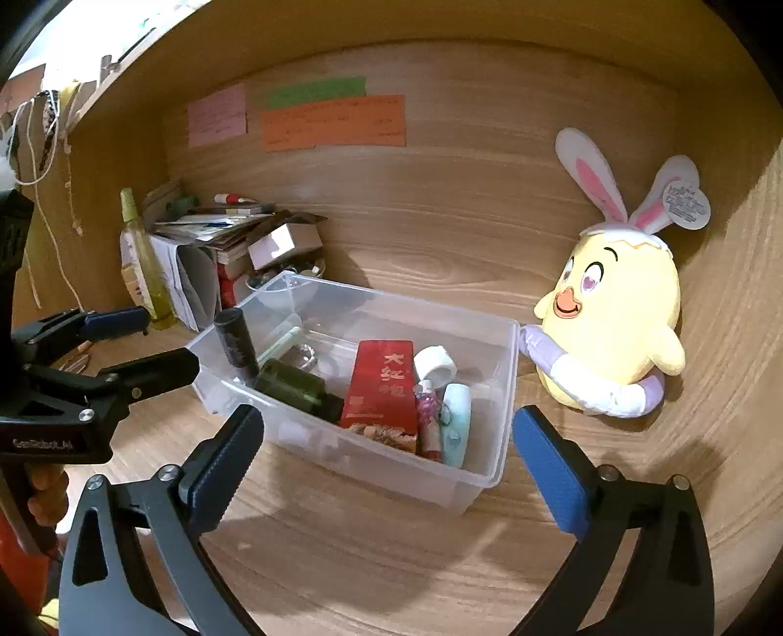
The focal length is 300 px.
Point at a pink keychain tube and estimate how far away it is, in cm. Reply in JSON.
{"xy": [426, 416], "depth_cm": 22.2}
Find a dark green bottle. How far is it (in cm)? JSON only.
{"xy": [294, 386], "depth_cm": 23.6}
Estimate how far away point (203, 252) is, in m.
0.328
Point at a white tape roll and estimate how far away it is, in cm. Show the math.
Pixel: (435, 367)
Edges: (416, 373), (453, 361)
Size in the image = sqrt((453 - 416)**2 + (373 - 361)**2) = 39 px
Physical size ~ 3.5 cm
Depth = focal length * physical size / size in the image = 300 * 3.5 / 39 = 26.9 cm
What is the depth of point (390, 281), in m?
0.408
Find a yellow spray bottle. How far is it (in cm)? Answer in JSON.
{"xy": [144, 264], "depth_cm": 31.6}
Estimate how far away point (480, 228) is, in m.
0.328
